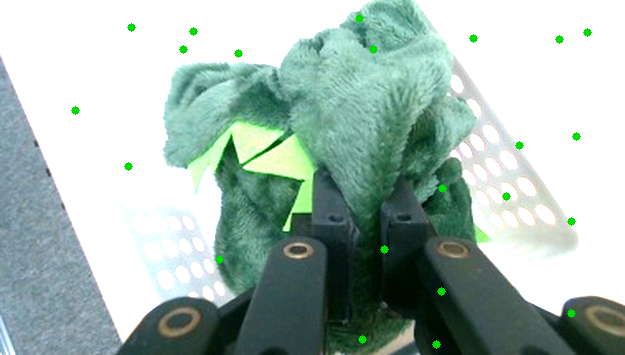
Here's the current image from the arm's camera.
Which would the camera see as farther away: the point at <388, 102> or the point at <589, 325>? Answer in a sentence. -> The more distant is the point at <388, 102>.
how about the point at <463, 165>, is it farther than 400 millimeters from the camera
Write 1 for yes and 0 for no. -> 0
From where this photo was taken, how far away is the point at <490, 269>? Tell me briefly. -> Approximately 65 millimeters.
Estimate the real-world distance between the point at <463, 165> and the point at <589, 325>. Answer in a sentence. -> My estimate is 154 millimeters.
